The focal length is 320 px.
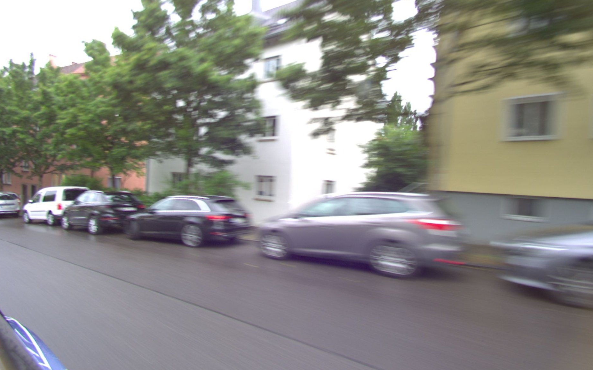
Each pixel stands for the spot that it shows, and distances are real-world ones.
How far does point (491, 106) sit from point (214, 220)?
8.79 m

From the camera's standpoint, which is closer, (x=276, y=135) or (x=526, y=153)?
(x=526, y=153)

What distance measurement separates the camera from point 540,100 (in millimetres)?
9185

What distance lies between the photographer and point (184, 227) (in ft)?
29.1

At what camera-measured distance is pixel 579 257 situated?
13.6ft

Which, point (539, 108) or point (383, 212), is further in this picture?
point (539, 108)

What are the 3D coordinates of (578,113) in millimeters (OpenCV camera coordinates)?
(7337, -1819, 8520)

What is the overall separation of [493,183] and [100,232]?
1318 cm

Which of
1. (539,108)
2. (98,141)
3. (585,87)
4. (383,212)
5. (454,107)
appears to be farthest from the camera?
(98,141)

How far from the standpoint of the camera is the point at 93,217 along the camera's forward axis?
37.2 feet

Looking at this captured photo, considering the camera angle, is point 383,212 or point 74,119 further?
point 74,119

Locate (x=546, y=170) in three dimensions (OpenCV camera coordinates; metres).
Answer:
(6.82, -0.37, 8.90)

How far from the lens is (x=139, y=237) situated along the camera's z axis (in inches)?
400

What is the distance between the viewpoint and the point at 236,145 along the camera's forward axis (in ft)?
40.1

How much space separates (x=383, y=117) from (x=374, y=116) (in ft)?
2.05

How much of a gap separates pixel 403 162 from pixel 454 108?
492 centimetres

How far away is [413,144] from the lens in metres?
14.5

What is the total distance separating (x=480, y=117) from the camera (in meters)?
9.97

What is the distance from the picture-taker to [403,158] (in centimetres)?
1534

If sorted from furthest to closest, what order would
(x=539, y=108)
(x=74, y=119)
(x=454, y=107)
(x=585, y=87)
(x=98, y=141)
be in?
1. (x=98, y=141)
2. (x=74, y=119)
3. (x=539, y=108)
4. (x=454, y=107)
5. (x=585, y=87)

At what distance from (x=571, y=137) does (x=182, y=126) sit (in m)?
12.7

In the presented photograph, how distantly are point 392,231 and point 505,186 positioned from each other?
237 inches

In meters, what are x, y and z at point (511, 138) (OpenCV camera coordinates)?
(6.31, -1.32, 9.54)
